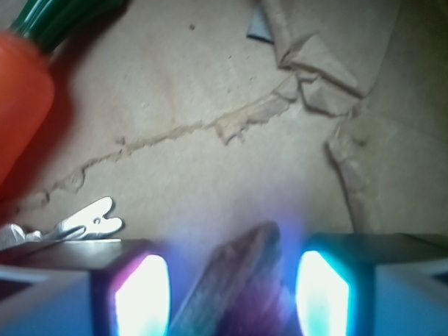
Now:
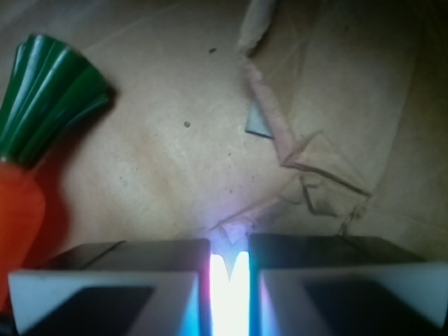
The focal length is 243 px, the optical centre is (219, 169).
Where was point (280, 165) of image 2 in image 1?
[278, 66]
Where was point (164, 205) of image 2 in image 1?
[165, 102]
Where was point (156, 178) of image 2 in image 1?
[159, 76]
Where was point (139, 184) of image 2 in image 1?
[143, 82]
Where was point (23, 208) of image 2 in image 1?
[33, 83]
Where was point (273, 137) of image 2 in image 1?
[273, 41]
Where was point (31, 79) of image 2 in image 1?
out of view
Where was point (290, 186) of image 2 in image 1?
[286, 83]
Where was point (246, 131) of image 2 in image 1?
[247, 36]
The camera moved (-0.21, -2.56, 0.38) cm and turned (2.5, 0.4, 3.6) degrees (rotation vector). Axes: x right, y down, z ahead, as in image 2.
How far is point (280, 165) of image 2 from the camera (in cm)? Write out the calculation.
Match in image 1: (278, 66)
Lens distortion: small
Without the rotation = (278, 66) rotated by (-2.5, -0.4, -3.6) degrees = (269, 75)
Parallax in y = 75 − 165 = -90 px
Pixels from centre = 75 − 169 = -94 px
Depth = (focal length × move down − pixels from centre × move ahead) ÷ parallax = (243 × (-2.56) − (-94) × 0.38) ÷ (-90) = (-622.08 − (-35.72)) ÷ (-90) = -586.36 ÷ (-90) = 6.5 cm
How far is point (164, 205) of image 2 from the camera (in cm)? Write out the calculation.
Match in image 1: (165, 102)
Lens distortion: small
Without the rotation = (165, 102) rotated by (-2.5, -0.4, -3.6) degrees = (160, 117)
Parallax in y = 117 − 205 = -88 px
Pixels from centre = 117 − 169 = -52 px
Depth = (focal length × move down − pixels from centre × move ahead) ÷ parallax = (243 × (-2.56) − (-52) × 0.38) ÷ (-88) = (-622.08 − (-19.76)) ÷ (-88) = -602.32 ÷ (-88) = 6.8 cm
